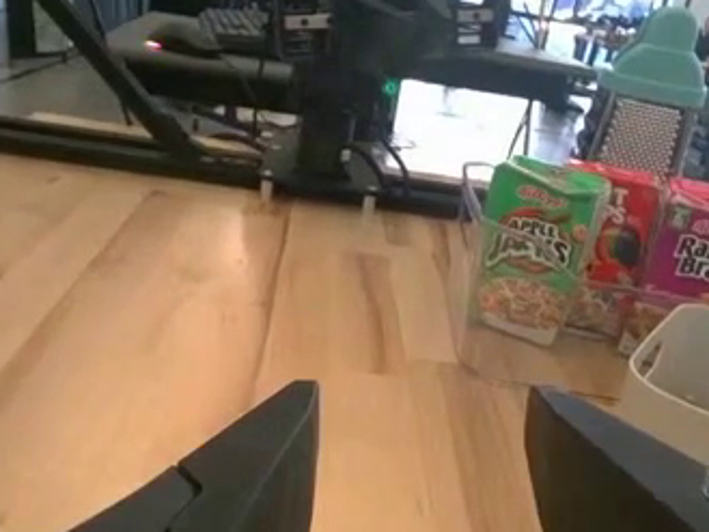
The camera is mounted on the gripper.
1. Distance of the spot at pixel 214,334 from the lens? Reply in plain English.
0.449 m.
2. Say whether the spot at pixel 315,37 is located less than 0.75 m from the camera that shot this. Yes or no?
yes
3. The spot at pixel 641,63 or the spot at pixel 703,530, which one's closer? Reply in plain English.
The spot at pixel 703,530.
